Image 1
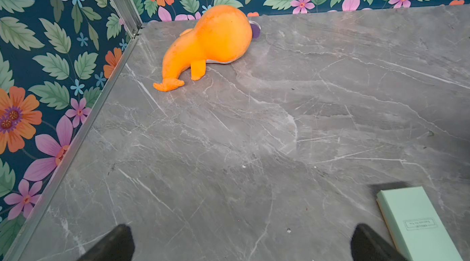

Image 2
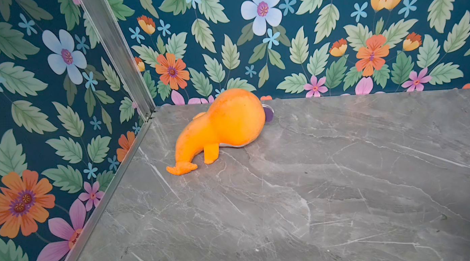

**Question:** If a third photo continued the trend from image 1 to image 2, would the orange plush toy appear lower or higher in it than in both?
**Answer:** lower

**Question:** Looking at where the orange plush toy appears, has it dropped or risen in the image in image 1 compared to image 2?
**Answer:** risen

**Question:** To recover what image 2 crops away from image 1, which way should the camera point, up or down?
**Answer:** down

